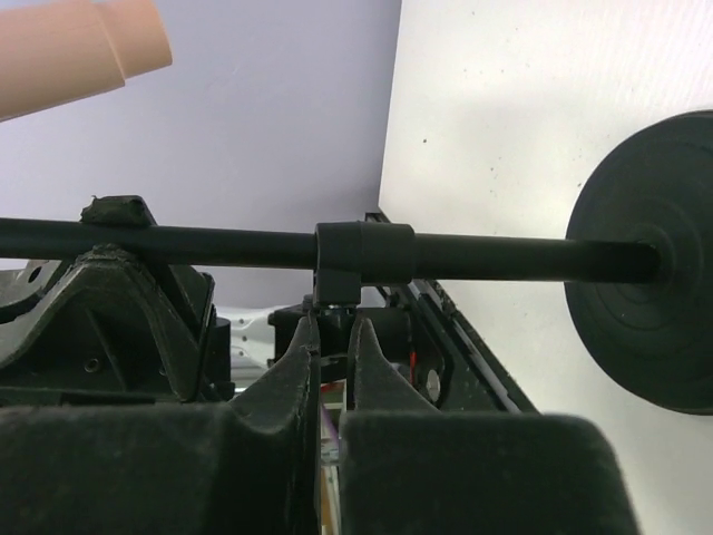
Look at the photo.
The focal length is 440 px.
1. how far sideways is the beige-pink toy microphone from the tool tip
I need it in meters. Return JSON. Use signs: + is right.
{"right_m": -0.089}
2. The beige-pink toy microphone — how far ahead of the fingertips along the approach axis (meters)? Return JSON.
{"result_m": 0.066}
